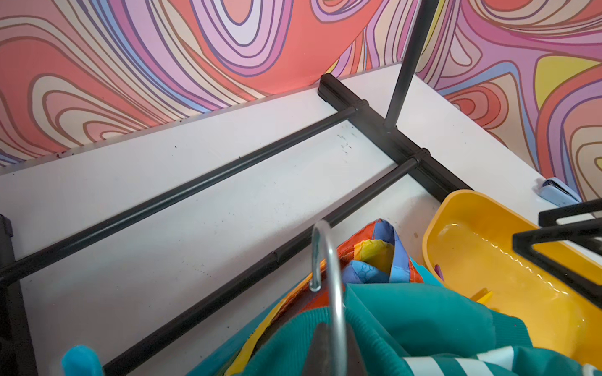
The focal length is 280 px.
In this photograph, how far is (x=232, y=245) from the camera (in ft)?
1.32

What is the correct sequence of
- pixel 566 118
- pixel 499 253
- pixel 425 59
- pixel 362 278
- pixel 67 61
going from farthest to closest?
pixel 425 59
pixel 566 118
pixel 67 61
pixel 499 253
pixel 362 278

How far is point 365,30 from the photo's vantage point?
0.65 metres

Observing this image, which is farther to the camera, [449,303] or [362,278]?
[362,278]

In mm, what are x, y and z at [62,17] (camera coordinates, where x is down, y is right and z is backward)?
(-214, -316, -410)

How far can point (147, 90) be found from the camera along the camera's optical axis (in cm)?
51.9

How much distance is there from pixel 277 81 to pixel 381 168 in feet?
0.98

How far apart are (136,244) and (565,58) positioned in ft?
2.47

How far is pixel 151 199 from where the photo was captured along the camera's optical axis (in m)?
0.40

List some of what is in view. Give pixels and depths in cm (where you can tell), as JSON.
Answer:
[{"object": "rainbow jacket", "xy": [375, 253], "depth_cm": 27.9}, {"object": "teal jacket", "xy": [427, 326]}]

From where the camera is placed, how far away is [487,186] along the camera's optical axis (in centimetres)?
48.2

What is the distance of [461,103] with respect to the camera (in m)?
0.68

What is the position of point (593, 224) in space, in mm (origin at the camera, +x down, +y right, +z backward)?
(25, 212, -183)

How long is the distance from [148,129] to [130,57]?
12.1 centimetres

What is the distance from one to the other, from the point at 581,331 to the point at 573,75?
15.92 inches

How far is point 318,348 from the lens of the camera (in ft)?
0.27

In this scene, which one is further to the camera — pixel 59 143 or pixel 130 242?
pixel 59 143

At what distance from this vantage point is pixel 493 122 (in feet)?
2.03
